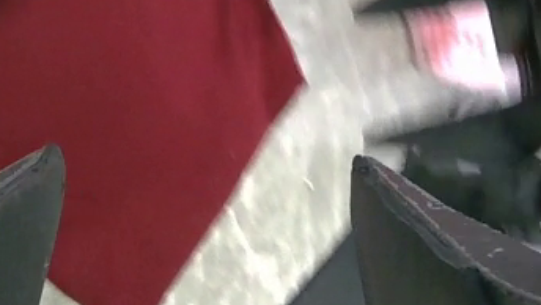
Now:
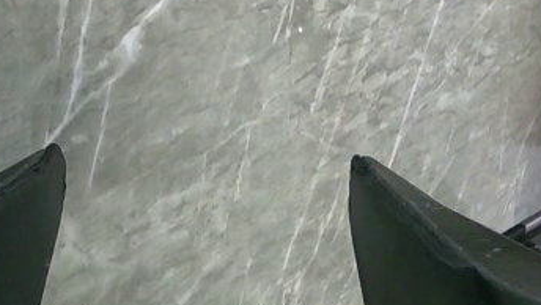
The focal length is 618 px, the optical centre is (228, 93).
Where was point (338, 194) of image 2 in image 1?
hidden
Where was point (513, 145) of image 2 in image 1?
[374, 85]
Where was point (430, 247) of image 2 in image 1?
on the gripper
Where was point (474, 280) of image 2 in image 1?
on the gripper
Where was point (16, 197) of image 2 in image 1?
on the gripper
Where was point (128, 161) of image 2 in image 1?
out of view
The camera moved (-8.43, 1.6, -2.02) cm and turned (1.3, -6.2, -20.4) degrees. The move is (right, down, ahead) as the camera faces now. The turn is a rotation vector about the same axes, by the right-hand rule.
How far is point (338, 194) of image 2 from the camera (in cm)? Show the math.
Same point in image 1: hidden, so can't triangulate
Estimated depth ≈ 45.8 cm
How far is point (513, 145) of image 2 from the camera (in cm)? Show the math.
Same point in image 1: (374, 85)
Lens distortion: small
Corrected for the turn = (374, 85) rotated by (-1.3, 6.2, 20.4) degrees = (436, 164)
Shift in x = 436 − 513 = -77 px
Pixels from centre = 436 − 228 = 208 px
Depth = (focal length × move right − pixels from centre × move ahead) ÷ shift = (618 × (-8.43) − 208 × (-2.02)) ÷ (-77) = (-5209.74 − (-420.16)) ÷ (-77) = -4789.58 ÷ (-77) = 62.2 cm
